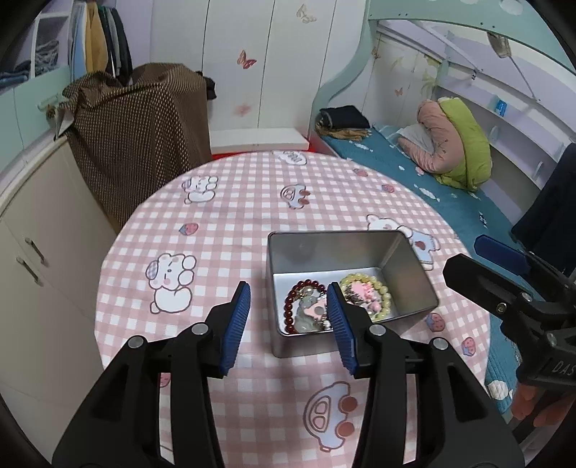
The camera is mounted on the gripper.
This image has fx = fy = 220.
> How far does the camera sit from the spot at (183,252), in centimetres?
I'd estimate 24.6 centimetres.
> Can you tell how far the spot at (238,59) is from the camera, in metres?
I'd estimate 1.035 metres.
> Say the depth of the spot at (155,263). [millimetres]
228 millimetres, roughly.
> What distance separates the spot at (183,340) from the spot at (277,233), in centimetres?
About 13.5 centimetres, straight-line.
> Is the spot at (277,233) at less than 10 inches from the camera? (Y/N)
Y.
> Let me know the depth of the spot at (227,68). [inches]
About 41.7 inches.
